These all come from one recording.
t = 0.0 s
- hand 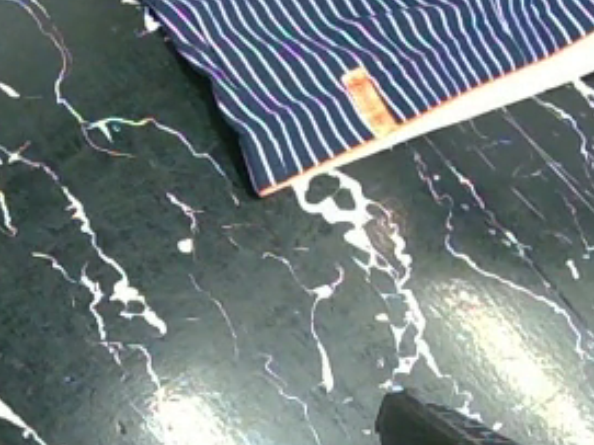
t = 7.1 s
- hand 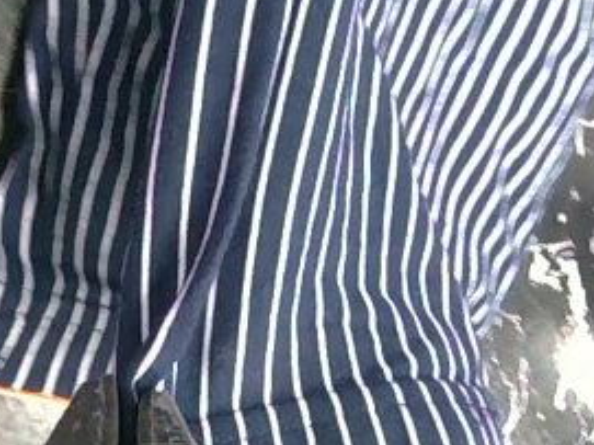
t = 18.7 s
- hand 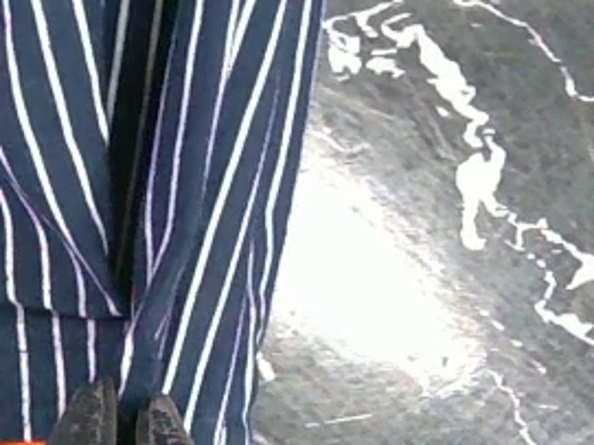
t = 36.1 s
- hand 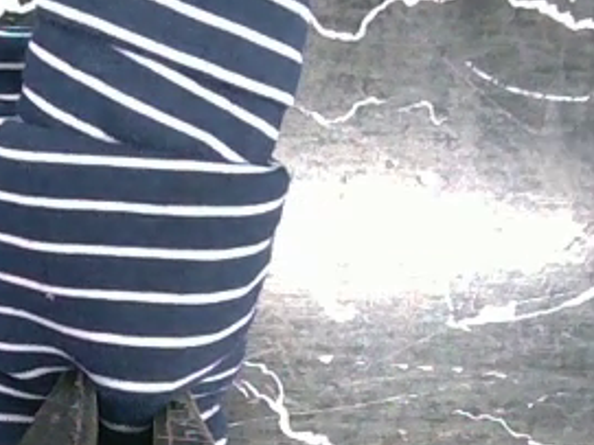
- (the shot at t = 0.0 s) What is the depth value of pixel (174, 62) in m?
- 0.359m
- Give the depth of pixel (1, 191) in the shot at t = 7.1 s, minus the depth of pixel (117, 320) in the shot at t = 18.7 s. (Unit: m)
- 0.031m
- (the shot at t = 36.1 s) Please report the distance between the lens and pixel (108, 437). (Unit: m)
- 0.130m
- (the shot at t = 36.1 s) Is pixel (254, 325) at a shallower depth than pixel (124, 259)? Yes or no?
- No
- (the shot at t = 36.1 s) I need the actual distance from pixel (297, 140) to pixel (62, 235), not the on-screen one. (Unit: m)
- 0.066m
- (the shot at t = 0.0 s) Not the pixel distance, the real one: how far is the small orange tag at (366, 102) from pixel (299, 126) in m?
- 0.031m
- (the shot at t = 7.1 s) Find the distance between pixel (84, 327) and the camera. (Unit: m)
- 0.166m
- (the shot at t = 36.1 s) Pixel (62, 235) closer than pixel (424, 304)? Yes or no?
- Yes
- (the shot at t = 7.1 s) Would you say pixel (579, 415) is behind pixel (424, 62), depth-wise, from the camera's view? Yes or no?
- Yes
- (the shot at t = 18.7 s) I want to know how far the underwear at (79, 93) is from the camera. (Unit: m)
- 0.135m
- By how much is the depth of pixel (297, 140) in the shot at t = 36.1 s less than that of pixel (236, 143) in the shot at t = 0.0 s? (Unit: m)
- 0.178m
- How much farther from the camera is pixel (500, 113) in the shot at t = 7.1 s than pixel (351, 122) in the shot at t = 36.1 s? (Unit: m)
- 0.070m
